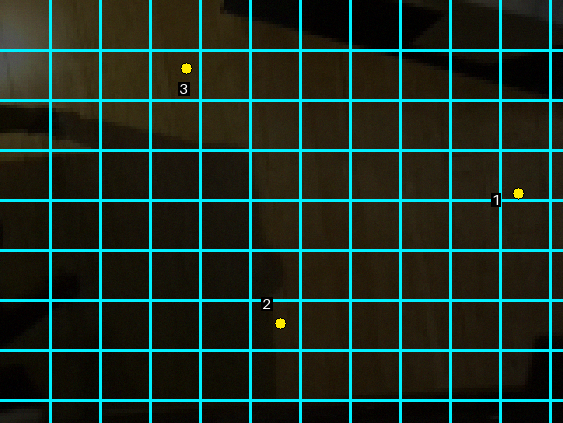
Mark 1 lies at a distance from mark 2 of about forty-two centimetres.
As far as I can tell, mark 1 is one hundred twenty-eight centimetres from the camera.
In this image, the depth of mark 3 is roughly one hundred thirty-one centimetres.
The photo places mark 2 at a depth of one hundred thirty-three centimetres.
